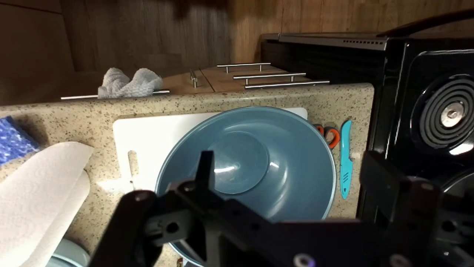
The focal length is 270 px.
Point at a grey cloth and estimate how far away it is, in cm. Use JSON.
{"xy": [119, 87], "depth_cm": 53.2}
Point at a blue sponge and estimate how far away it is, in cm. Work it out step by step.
Position in the image: (19, 145)
Edges: (5, 117), (20, 157)
Size in the image = √((20 - 5)² + (157 - 117)²) = 43 px
Real size ≈ 7.1 cm
Distance = focal length · real size / size in the image = 270 · 7.1 / 43 = 44.6 cm
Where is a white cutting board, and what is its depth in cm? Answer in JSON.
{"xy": [147, 135], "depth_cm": 49.2}
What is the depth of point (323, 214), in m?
0.477
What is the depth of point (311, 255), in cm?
7.2
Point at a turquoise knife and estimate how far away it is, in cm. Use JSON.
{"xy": [346, 163], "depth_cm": 60.6}
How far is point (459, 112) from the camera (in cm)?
56.4
